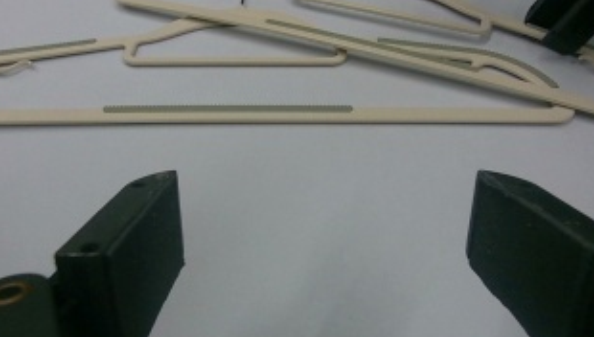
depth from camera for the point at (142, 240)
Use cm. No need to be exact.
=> 8 centimetres.
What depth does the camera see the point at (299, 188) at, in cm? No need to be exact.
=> 22 centimetres.
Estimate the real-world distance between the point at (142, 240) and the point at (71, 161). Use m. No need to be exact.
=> 0.18 metres.
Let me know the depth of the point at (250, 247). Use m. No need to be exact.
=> 0.20 metres.
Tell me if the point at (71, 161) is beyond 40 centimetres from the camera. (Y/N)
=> N.
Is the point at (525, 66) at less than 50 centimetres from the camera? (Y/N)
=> Y.
